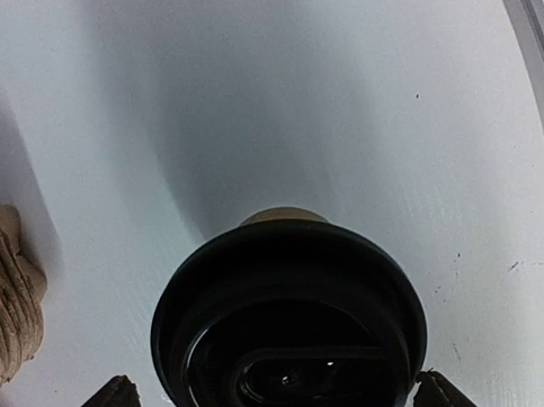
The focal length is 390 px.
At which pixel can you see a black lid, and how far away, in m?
[287, 355], 0.098 m

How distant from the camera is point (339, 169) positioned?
0.194 m

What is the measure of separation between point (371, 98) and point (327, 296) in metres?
0.125

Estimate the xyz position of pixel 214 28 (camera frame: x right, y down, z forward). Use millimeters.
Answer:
(-29, -88, 180)

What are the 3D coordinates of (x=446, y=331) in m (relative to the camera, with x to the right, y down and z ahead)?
(0.108, 0.079, 0.214)

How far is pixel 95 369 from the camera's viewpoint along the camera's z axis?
0.221m

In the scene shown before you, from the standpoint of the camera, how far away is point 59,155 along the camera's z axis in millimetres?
193

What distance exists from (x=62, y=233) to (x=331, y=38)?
18.2 centimetres

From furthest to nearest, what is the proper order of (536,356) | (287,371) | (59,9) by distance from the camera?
(536,356)
(59,9)
(287,371)

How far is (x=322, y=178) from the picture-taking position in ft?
0.640

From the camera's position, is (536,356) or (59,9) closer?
(59,9)

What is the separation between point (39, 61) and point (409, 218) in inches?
8.81

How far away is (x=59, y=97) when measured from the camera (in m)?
0.186

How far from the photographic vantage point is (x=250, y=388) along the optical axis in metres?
0.104

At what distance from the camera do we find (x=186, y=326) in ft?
0.329

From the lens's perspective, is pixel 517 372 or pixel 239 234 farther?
pixel 517 372

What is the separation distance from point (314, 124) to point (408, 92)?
0.171 ft

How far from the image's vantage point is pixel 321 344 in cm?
9.8
